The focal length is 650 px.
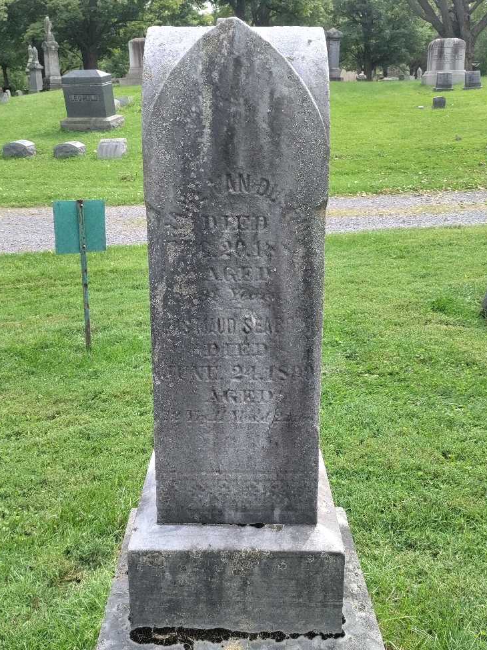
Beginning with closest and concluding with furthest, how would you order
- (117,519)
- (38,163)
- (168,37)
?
1. (168,37)
2. (117,519)
3. (38,163)

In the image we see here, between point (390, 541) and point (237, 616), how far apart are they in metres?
1.23

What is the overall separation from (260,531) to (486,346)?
161 inches

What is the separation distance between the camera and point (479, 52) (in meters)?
48.2

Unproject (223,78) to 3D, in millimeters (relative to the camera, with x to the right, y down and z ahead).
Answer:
(-75, -934, 2471)

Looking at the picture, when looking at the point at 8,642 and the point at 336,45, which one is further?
the point at 336,45

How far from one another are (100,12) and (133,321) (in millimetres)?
37961

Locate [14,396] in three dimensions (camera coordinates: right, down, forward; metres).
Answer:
(-2.03, 0.63, 5.77)

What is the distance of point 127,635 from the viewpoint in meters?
3.00

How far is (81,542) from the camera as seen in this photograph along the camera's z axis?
3.90 meters

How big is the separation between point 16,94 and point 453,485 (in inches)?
1964

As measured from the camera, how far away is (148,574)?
2991mm

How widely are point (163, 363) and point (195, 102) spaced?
1.10 metres

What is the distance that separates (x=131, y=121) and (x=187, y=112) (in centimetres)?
2043

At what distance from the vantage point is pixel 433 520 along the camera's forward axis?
4052 millimetres

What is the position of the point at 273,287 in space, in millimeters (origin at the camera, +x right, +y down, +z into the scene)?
(128, -159, 2761)

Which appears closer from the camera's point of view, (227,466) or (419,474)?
(227,466)

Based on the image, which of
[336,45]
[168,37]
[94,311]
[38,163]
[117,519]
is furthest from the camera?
[336,45]

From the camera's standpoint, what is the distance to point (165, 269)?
272 centimetres

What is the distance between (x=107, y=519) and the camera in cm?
409

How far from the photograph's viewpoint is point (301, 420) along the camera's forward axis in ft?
9.69

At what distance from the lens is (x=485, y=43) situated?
155ft
